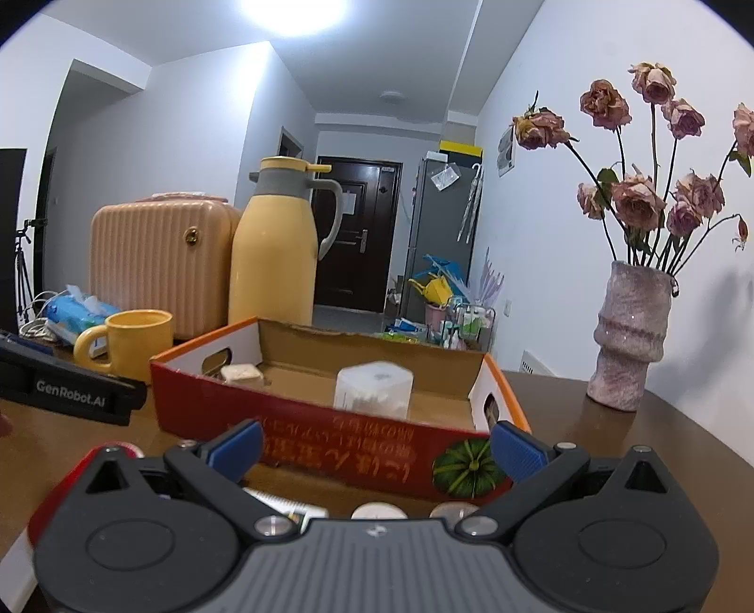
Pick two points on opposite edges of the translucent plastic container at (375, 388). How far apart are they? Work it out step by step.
True size ≈ 6.4 cm
Edge pixels: (336, 381), (410, 394)
Size in the image = √((410 − 336)² + (394 − 381)²) = 75 px
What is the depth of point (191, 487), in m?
0.066
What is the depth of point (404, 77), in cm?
277.7
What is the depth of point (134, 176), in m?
2.430
